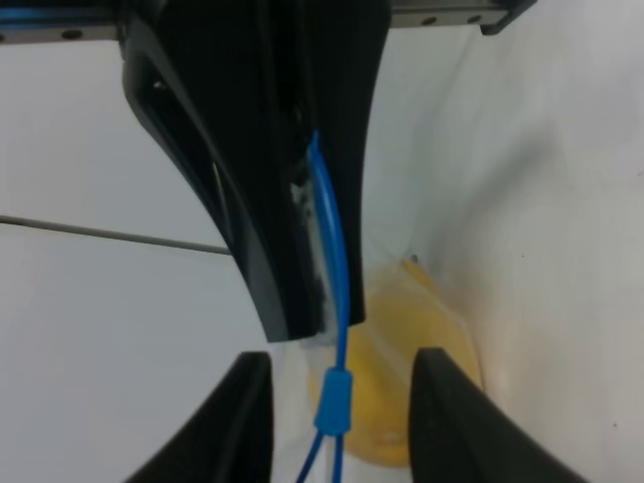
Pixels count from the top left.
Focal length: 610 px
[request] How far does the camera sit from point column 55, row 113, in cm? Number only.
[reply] 47.5
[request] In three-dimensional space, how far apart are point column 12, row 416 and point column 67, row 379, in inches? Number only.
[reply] 1.6
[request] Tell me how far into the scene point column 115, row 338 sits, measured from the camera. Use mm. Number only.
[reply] 457
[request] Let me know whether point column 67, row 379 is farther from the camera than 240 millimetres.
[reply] Yes
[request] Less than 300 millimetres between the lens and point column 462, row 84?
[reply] No
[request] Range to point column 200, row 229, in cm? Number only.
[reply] 49.2
